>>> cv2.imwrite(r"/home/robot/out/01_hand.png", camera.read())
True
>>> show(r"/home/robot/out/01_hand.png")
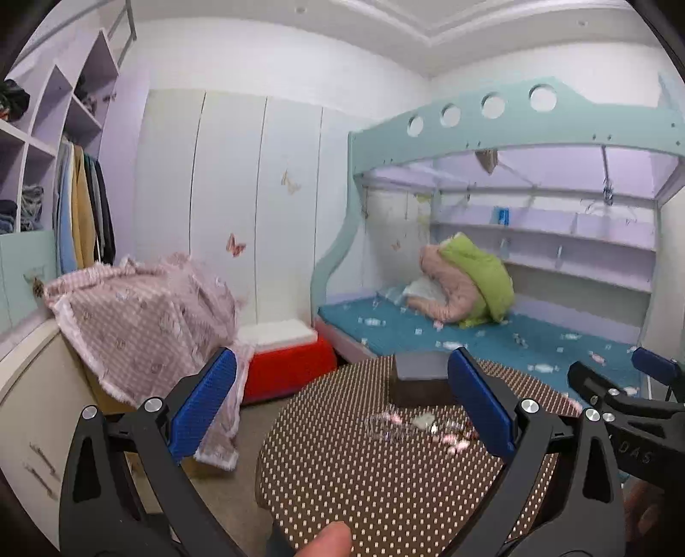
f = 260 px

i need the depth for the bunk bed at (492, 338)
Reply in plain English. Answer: The bunk bed at (492, 338) lies at roughly 1.28 m from the camera.
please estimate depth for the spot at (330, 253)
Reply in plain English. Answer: The camera sees the spot at (330, 253) at a depth of 1.76 m.
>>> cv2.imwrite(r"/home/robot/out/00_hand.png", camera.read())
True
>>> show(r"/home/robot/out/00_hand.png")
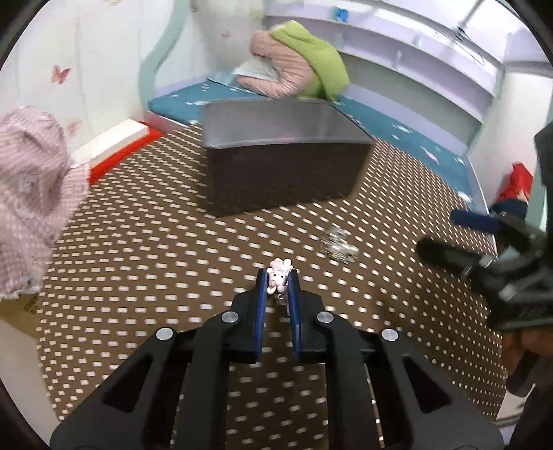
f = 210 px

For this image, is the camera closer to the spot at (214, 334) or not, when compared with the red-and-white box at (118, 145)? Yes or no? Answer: yes
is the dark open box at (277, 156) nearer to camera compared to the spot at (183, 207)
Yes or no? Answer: yes
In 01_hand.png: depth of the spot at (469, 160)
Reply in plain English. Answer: Along the camera's viewing axis, the spot at (469, 160) is 1.84 m out.
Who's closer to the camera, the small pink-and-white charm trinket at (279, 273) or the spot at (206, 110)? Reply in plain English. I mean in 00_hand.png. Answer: Out of the small pink-and-white charm trinket at (279, 273) and the spot at (206, 110), closest to the camera is the small pink-and-white charm trinket at (279, 273).
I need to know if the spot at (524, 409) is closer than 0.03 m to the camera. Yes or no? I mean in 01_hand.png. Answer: no
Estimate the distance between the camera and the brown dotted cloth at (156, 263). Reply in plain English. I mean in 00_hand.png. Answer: The distance between the lens and the brown dotted cloth at (156, 263) is 0.14 m.
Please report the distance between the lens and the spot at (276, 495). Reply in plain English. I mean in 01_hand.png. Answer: The depth of the spot at (276, 495) is 0.23 m.
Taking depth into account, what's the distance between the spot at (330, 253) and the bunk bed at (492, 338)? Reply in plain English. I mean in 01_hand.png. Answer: distance from the spot at (330, 253) to the bunk bed at (492, 338) is roughly 1.16 m
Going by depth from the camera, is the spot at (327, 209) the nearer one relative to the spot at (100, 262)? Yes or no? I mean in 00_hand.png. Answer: no
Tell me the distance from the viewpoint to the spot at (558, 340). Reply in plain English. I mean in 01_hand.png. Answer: From where the picture was taken, the spot at (558, 340) is about 1.13 m away.
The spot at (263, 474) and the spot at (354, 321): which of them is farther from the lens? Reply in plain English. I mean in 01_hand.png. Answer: From the camera's viewpoint, the farther of the spot at (263, 474) and the spot at (354, 321) is the spot at (354, 321).
